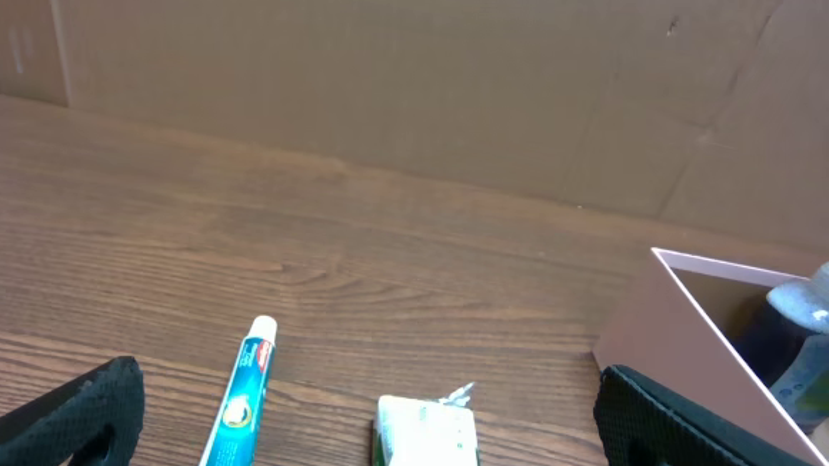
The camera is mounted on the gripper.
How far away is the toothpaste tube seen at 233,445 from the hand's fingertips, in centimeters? Estimated at 18.1 centimeters.
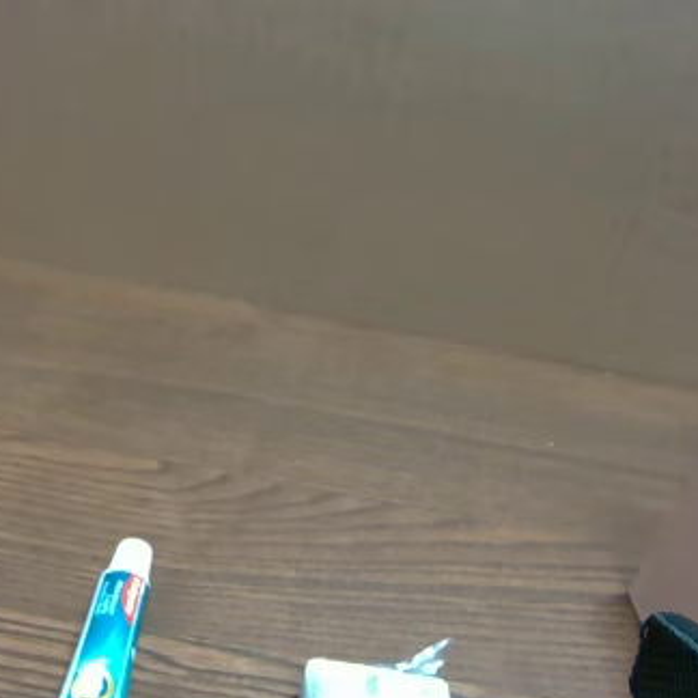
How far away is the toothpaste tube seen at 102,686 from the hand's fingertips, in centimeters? Estimated at 18.8 centimeters.
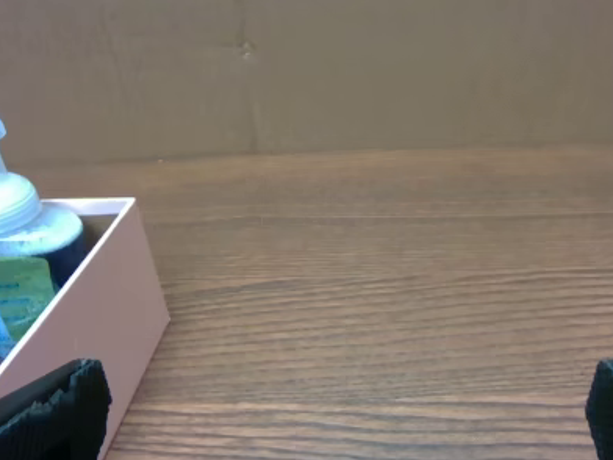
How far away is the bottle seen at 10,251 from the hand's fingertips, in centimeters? Estimated at 26.9 centimeters.
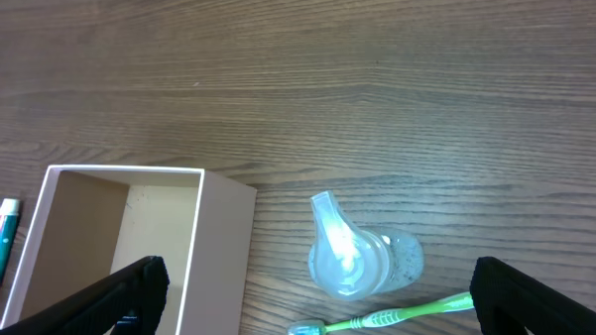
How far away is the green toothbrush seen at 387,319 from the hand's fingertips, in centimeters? Estimated at 23.4 centimeters.
